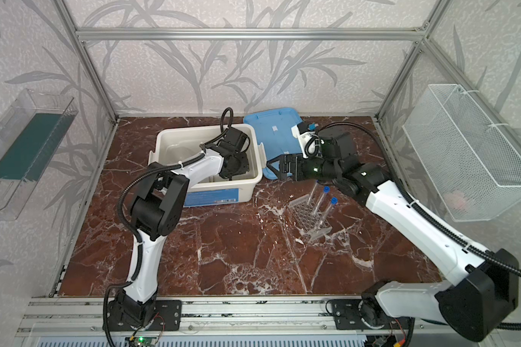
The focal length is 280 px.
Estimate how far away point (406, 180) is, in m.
1.087
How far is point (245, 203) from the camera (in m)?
0.967
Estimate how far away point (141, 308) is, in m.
0.632
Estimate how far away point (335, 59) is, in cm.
107.1
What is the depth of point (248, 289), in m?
0.799
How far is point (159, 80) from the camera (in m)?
1.141
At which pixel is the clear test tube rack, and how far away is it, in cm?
(308, 219), 90.9 cm
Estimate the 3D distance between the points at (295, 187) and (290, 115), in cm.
36.2
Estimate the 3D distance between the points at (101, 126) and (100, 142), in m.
0.069
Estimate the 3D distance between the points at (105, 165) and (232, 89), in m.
0.586
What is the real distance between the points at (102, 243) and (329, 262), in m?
0.707
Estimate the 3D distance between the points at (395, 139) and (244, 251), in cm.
81.2
